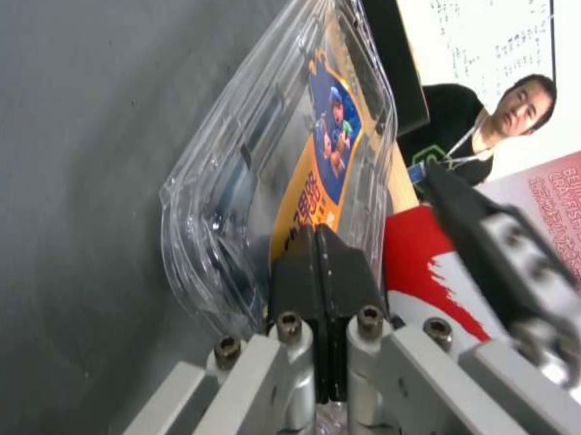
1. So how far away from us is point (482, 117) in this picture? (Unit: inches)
66.7 in
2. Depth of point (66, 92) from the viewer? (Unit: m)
0.086 m
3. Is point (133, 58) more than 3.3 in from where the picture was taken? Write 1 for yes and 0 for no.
1
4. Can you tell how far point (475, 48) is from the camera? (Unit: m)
2.337 m
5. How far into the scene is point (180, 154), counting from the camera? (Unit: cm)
12.2 cm
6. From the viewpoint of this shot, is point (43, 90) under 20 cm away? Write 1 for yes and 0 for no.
1
